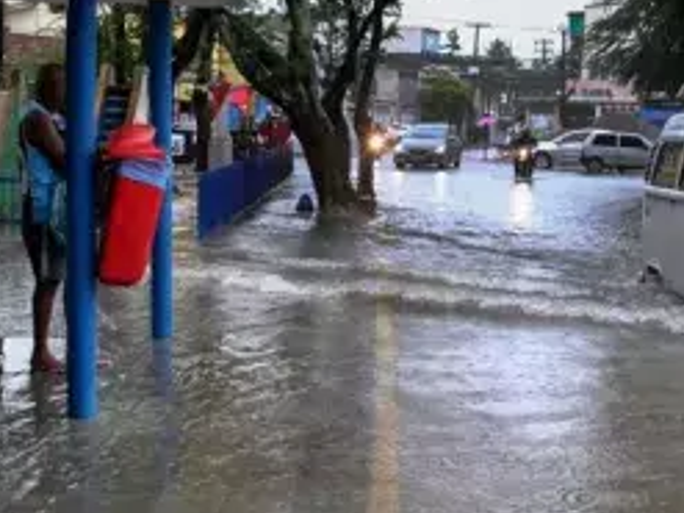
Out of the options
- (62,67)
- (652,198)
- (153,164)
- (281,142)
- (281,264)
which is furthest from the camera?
(281,142)

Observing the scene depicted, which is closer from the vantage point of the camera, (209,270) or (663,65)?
(209,270)

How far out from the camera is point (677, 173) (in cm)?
1529

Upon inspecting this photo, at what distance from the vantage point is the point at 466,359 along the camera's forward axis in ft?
38.6

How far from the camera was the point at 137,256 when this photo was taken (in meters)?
8.39

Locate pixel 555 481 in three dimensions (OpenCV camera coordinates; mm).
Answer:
(1056, 1111, 7815)

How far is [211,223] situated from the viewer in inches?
933

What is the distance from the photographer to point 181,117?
5826 centimetres

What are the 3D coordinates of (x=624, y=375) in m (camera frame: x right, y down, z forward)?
(1.98, 0.83, 11.06)

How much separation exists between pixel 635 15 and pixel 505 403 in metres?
48.2

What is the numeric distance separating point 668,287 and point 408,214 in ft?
46.6

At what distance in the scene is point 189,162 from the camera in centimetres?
4837

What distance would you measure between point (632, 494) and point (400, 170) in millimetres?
47580

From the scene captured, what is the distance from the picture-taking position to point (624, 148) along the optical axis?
58.5m

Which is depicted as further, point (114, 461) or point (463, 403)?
point (463, 403)

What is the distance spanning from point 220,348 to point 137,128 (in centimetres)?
394

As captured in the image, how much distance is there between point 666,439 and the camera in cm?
887

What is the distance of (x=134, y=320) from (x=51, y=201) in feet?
11.9

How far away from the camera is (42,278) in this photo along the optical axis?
10.2 meters

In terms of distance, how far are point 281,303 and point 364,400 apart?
17.6 feet

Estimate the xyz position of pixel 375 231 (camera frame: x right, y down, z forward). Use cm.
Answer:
(52, -39, 2490)

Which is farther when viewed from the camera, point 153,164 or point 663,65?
point 663,65

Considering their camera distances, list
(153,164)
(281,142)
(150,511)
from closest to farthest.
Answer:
1. (150,511)
2. (153,164)
3. (281,142)
